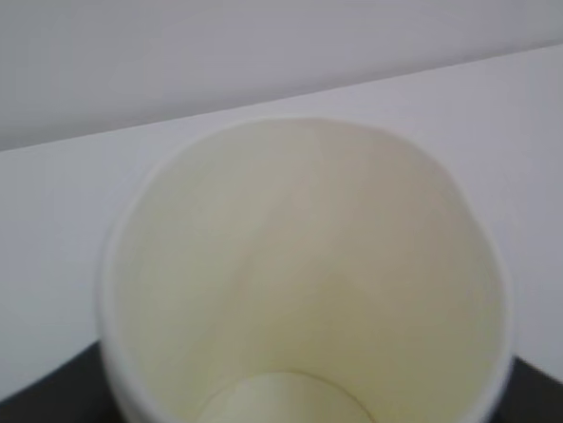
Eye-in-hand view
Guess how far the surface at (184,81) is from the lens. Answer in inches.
Close to 15.8 in.
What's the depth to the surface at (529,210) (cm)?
Roughly 29.7 cm.
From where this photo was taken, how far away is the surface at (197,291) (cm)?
Its depth is about 11.7 cm.
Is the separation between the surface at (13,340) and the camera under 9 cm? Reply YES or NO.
NO
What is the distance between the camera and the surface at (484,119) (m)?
Looks like 0.413 m.
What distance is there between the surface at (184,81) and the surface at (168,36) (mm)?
About 42 mm, straight-line.
